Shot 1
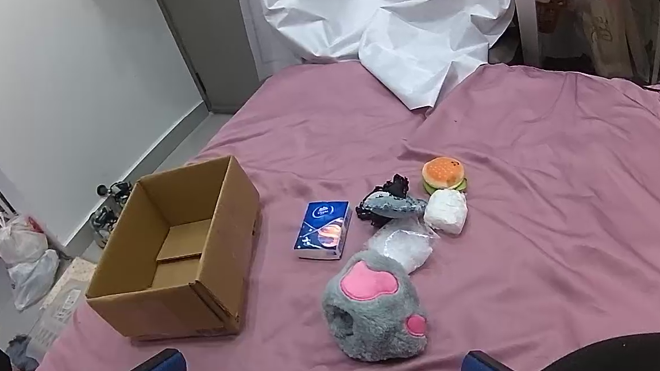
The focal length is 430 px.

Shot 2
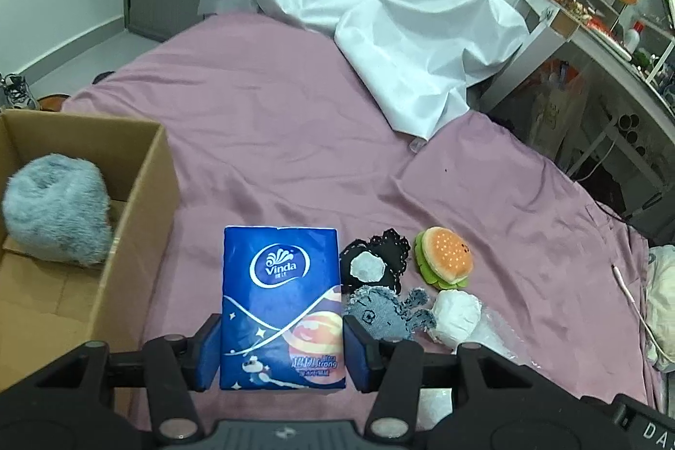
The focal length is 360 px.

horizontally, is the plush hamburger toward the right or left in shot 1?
right

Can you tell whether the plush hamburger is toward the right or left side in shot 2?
right

